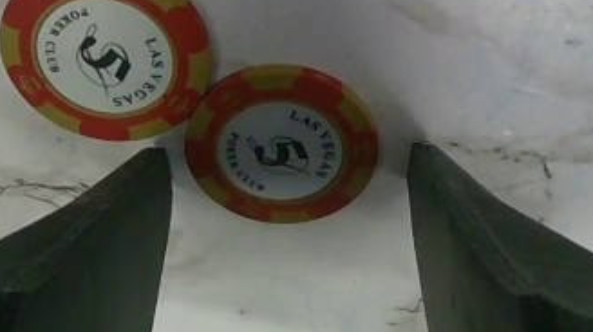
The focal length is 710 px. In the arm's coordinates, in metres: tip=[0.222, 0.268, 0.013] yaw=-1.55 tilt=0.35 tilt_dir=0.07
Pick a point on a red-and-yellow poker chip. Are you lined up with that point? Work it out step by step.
Red-and-yellow poker chip: pixel (105, 49)
Spot straight below the gripper: (288, 159)
Offset right in the image ≈ -0.034 m
Offset up in the image ≈ 0.027 m
Image right, in the arm's axes = (cos(yaw), sin(yaw)) = (cos(-1.55), sin(-1.55)) = (0.021, -1.000)
Image up, in the arm's axes = (-sin(yaw), cos(yaw)) = (1.000, 0.021)
Move = offset right × image right + offset up × image up = -0.034 × (0.021, -1.000) + 0.027 × (1.000, 0.021) = (0.026, 0.035) m
Goal = tip + move = (0.222, 0.268) + (0.026, 0.035) = (0.248, 0.303) m
Distance to move = √(0.026² + 0.035²) = 0.044 m
Lined up (within 0.02 m)? 0.044 ≥ 0.02, so no
